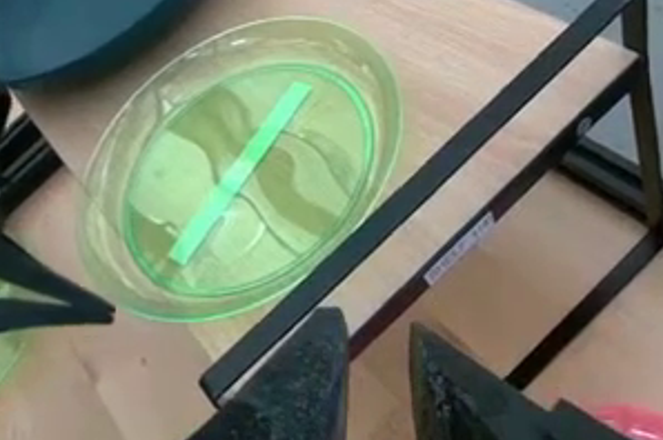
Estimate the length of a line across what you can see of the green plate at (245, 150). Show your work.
Physical size ≈ 16.4 cm
Edge pixels: (103, 294), (368, 44)
Apparent size = √((368 − 103)² + (294 − 44)²) = 364 px
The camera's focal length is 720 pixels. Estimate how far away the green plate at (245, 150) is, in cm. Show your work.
Depth = focal length × physical size / apparent size = 720 × 16.4 / 364 = 32.4 cm
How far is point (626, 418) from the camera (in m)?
0.339
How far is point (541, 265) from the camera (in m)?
0.395
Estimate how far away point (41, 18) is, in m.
0.444
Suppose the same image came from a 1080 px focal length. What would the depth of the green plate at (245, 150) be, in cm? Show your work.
Depth = focal length × physical size / apparent size = 1080 × 16.4 / 364 = 48.7 cm
